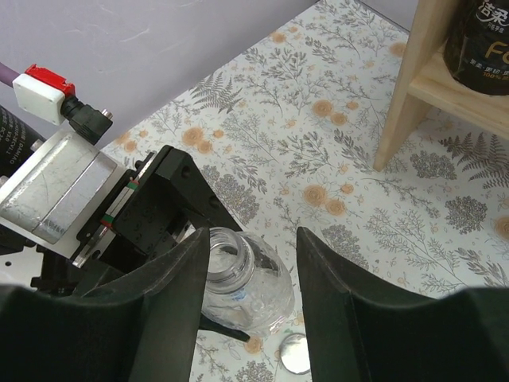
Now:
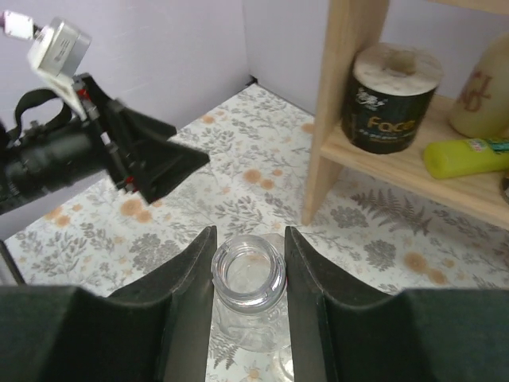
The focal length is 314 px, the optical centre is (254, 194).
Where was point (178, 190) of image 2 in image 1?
[240, 120]
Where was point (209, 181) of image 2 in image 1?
[274, 112]
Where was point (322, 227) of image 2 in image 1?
[397, 174]
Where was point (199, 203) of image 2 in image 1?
[261, 136]
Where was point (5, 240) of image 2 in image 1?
hidden
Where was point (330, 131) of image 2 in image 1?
[426, 61]
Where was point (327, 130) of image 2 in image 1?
[422, 60]
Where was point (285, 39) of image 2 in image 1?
out of view
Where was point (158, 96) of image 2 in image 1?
[223, 10]
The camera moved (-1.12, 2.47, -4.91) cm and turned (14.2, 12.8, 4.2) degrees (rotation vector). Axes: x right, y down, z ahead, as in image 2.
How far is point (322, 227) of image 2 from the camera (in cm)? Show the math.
Match in image 1: (397, 174)
Lens distortion: small
Corrected for the turn = (397, 174) rotated by (-14.2, -12.8, -4.2) degrees = (321, 244)
Disparity in y = 244 - 227 = 17 px
Pixels from centre = 244 - 194 = 50 px
Depth = (focal length · move down - pixels from centre · move ahead) / disparity = (314 · 2.47 - 50 · (-4.91)) / 17 = (775.58 - (-245.5)) / 17 = 1021.08 / 17 = 60.1 cm
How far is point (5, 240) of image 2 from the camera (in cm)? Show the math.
Match in image 1: hidden, so can't triangulate
Depth by eye ≈ 62.1 cm
